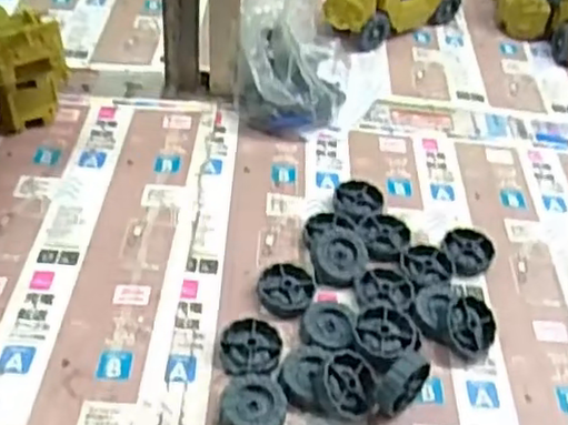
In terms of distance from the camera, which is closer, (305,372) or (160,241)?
(305,372)

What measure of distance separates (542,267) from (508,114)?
0.193 m

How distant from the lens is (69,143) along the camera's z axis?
608 mm

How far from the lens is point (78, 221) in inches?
21.52

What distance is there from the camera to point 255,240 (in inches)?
21.44

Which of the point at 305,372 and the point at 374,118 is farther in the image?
the point at 374,118

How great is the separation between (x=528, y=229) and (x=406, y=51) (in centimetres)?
25.7

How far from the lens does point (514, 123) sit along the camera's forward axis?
68.7 cm

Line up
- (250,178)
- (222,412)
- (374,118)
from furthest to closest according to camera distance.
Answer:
(374,118) → (250,178) → (222,412)

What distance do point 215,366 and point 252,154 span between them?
20.7 cm

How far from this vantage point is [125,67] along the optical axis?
688mm

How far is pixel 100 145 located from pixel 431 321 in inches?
11.80

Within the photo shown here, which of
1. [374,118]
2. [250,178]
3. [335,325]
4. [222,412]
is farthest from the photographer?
[374,118]

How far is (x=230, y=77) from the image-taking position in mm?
635

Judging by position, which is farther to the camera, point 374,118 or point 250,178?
point 374,118

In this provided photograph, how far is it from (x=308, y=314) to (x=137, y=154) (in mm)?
209

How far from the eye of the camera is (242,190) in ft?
1.906

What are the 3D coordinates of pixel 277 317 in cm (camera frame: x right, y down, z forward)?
(-0.4, 7.0, 49.4)

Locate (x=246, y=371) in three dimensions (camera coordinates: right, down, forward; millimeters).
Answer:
(-23, 96, 452)

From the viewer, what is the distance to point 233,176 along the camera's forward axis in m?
0.590

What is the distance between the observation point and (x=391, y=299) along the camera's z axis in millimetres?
505

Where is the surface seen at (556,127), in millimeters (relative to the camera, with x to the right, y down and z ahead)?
(255, -80, 690)

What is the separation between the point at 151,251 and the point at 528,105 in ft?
1.312
